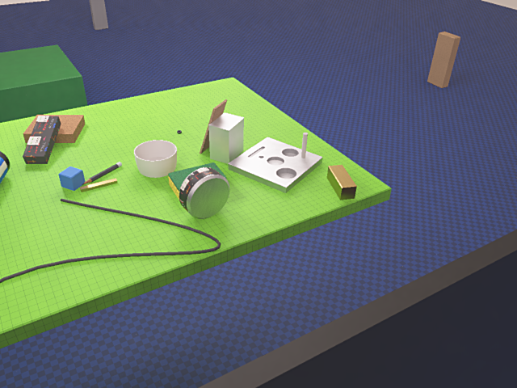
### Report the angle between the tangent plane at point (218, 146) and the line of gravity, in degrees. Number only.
0

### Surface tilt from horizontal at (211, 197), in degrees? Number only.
90

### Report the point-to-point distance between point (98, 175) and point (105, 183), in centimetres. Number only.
3.1

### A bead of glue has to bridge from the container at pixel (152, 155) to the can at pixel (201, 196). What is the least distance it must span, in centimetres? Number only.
12.5

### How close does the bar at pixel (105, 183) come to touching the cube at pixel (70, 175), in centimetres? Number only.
0.6

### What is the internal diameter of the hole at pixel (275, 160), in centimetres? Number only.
3.6

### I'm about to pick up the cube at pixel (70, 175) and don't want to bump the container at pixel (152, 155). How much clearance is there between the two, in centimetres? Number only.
9.8

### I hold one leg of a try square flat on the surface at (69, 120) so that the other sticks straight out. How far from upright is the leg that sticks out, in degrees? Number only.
0

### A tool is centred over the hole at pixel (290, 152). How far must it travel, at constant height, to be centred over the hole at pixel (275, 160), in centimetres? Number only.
4.7

